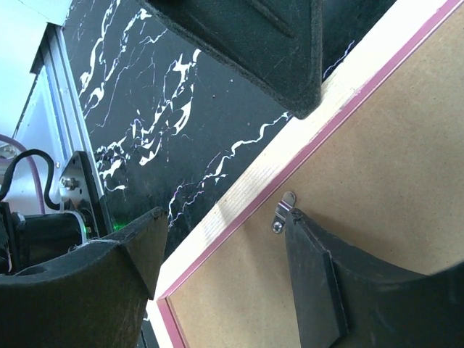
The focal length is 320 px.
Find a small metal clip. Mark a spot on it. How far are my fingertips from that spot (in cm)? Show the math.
Where the fingertips would meet: at (223, 214), depth ≈ 14.9 cm
Small metal clip: at (290, 196), depth ≈ 15.5 cm
Forward = object depth - fingertip depth = 15.5 - 14.9 = 0.6 cm
Right of the fingertips ≈ 3.2 cm
Down from the fingertips ≈ -0.8 cm
Distance = sqrt(forward^2 + right^2 + down^2) = sqrt(0.6^2 + 3.2^2 + (-0.8)^2) = 3.4 cm
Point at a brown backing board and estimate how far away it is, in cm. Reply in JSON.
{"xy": [422, 183], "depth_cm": 11.7}
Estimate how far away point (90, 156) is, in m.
0.338
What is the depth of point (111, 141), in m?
0.306
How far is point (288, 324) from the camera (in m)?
0.154
